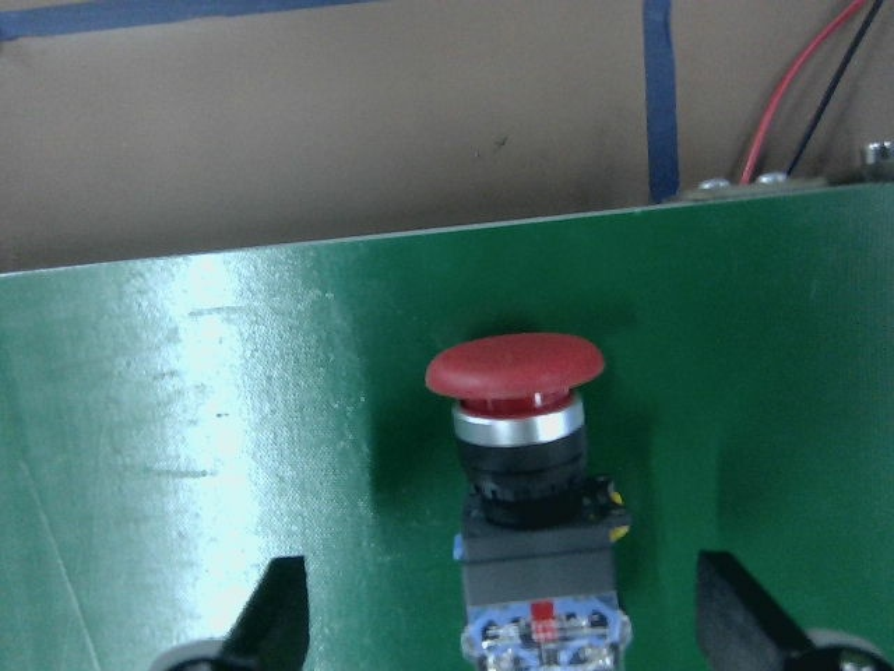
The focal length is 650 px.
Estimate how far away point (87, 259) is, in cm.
24.1
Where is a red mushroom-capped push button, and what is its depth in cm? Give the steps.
Location: (520, 373)
Edge pixels: (426, 374), (597, 374)
Size in the image = 597 - 426 = 171 px
Actual size ≈ 4.0 cm
Depth = focal length * actual size / size in the image = 650 * 4.0 / 171 = 15.2 cm
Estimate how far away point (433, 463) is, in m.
0.170
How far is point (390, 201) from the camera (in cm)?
23.3
